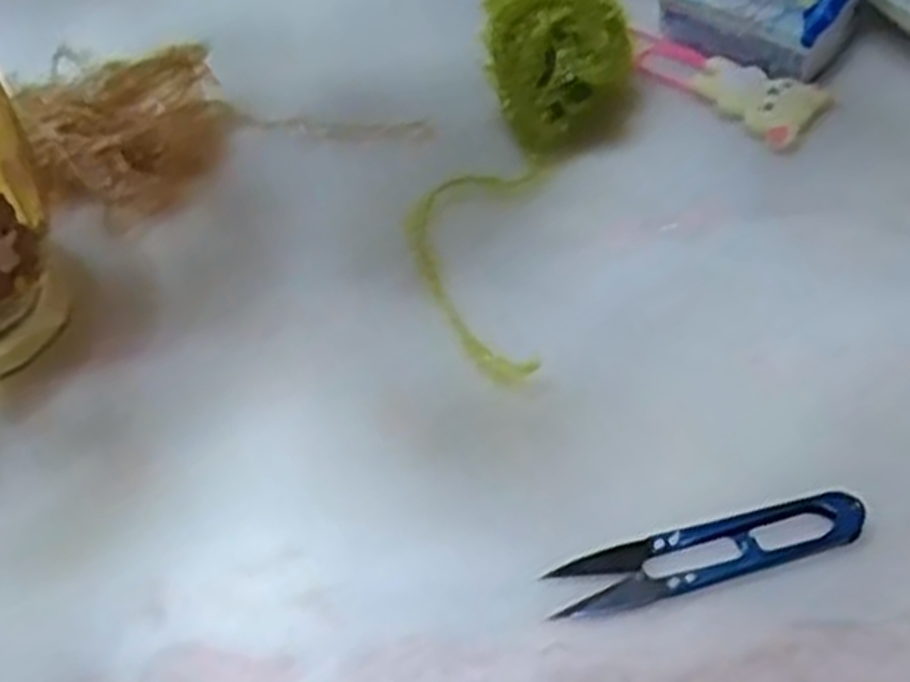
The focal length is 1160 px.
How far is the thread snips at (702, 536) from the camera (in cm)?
37.4
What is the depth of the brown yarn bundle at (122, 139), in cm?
46.8
